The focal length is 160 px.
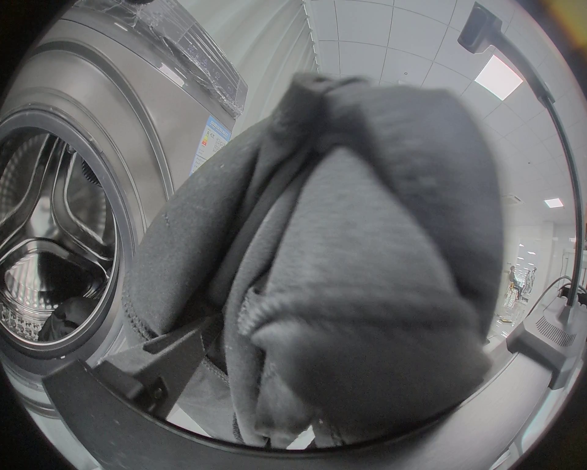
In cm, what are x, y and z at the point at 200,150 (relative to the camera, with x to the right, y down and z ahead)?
(-15.1, -13.7, 21.7)

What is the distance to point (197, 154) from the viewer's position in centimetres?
21.4

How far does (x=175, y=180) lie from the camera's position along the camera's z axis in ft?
0.634

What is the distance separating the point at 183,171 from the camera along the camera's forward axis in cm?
20.2

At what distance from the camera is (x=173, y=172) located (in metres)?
0.185

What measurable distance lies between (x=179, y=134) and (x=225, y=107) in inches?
4.24

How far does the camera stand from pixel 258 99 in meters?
0.821

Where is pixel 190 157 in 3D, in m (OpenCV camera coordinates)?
(-0.159, -0.119, 0.205)

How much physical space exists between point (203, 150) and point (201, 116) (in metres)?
0.055

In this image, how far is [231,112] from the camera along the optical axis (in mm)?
242

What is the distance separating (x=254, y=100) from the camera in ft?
2.624

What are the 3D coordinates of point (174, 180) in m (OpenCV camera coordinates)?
(-0.174, -0.078, 0.192)

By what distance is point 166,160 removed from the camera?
0.169 m

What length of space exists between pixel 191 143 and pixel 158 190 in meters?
0.087

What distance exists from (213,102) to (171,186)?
0.156m

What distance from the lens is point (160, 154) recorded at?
6.22 inches
